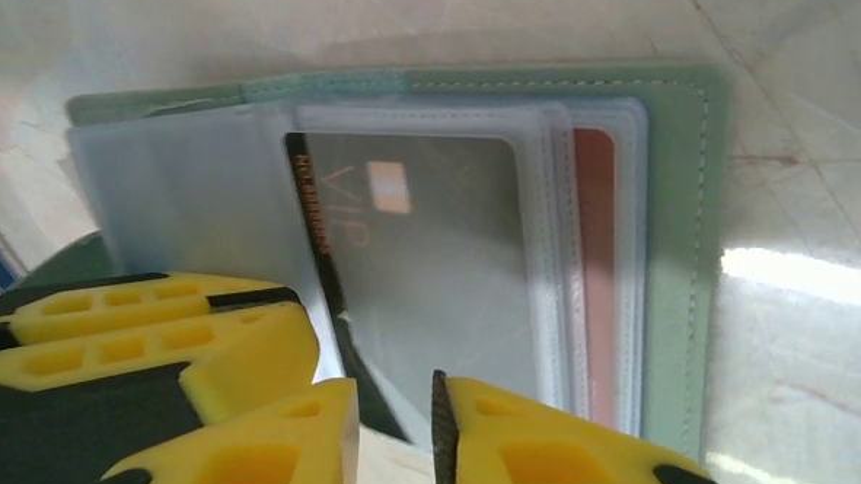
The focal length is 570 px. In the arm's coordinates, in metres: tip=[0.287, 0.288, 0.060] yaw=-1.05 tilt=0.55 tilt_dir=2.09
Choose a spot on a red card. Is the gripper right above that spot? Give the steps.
Red card: pixel (595, 263)
Spot straight below the gripper: (476, 304)
Error right in the picture: about 0.021 m
Error up in the picture: about 0.014 m
Picture right, in the arm's axes = (cos(yaw), sin(yaw)) = (cos(-1.05), sin(-1.05)) = (0.498, -0.867)
Picture up, in the arm's axes = (-sin(yaw), cos(yaw)) = (0.867, 0.498)
Move = error right * picture right + error up * picture up = 0.021 * (0.498, -0.867) + 0.014 * (0.867, 0.498) = (0.023, -0.011) m
Goal = tip + move = (0.287, 0.288) + (0.023, -0.011) = (0.310, 0.277) m
Distance to move = sqrt(0.023^2 + (-0.011)^2) = 0.025 m
Lined up (within 0.02 m)? 0.025 >= 0.02, so no
